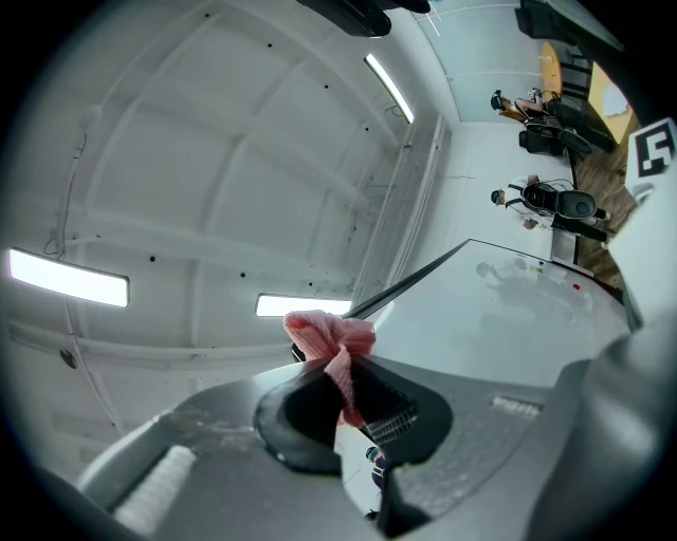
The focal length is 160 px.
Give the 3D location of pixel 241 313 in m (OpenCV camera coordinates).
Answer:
(-1.319, 0.522, 1.894)

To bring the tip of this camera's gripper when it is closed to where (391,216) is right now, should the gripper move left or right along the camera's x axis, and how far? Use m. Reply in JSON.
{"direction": "right", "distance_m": 0.936}

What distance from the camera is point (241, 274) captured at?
1788mm

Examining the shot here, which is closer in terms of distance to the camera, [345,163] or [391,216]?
[345,163]

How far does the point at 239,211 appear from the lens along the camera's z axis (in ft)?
5.174

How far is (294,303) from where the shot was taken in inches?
56.40

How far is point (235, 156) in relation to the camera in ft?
4.369

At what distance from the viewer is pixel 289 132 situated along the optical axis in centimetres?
158.8

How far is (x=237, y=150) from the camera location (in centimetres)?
131.7

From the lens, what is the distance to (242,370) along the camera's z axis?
178.7cm

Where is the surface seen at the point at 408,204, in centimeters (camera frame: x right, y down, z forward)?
(127.3, -131.5, 273.8)

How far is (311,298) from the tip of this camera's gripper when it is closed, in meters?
1.499

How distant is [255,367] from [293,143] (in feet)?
10.173

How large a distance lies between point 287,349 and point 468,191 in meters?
4.060

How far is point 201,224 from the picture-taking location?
1.336 m

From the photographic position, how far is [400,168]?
205.8 cm

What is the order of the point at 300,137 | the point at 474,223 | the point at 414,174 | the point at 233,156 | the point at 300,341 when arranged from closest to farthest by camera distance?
the point at 300,341
the point at 233,156
the point at 300,137
the point at 474,223
the point at 414,174

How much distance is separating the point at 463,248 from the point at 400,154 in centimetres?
221.4

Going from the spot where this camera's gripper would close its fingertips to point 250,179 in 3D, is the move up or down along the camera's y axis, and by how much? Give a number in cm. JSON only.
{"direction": "up", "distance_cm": 115.0}

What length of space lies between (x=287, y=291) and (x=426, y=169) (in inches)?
117.56

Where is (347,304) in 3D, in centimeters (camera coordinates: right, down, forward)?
(7.9, 38.4, 196.3)

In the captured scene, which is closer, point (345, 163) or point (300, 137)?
point (300, 137)

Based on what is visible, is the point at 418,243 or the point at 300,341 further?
the point at 418,243

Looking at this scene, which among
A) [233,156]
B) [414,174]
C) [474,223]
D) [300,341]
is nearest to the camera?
[300,341]

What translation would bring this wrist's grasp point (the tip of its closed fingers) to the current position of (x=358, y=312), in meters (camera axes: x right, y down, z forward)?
(0.013, -0.006, 0.085)

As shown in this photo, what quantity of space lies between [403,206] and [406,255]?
3.447 feet

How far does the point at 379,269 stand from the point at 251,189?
95.49 inches
